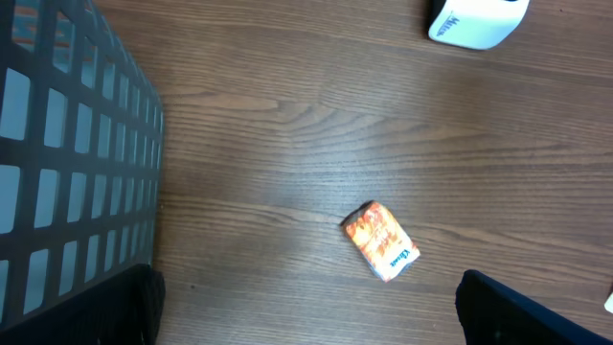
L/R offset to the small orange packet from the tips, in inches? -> Right 3.1 in.
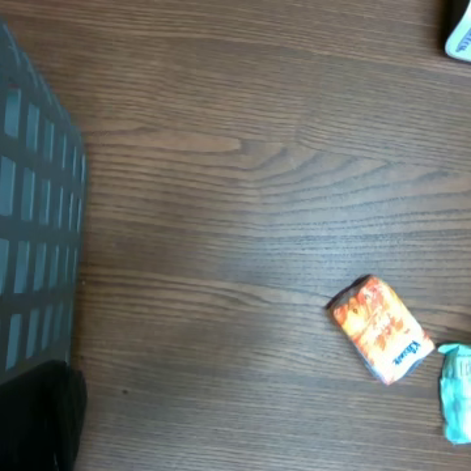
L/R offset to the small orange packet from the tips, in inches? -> Right 3.5 in.
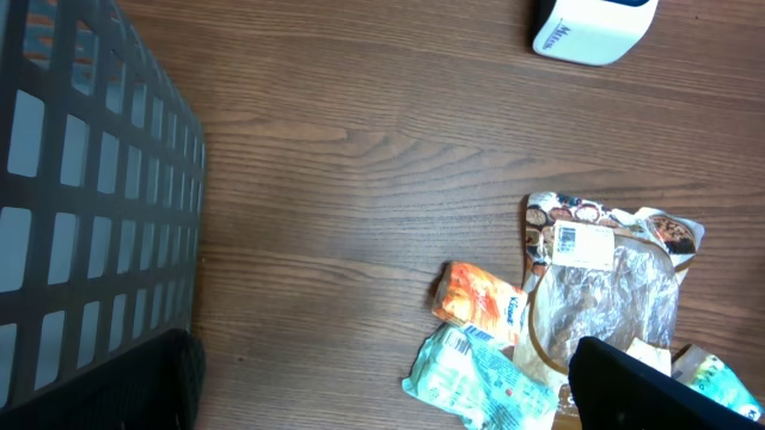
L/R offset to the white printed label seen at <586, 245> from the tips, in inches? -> Right 7.0 in.
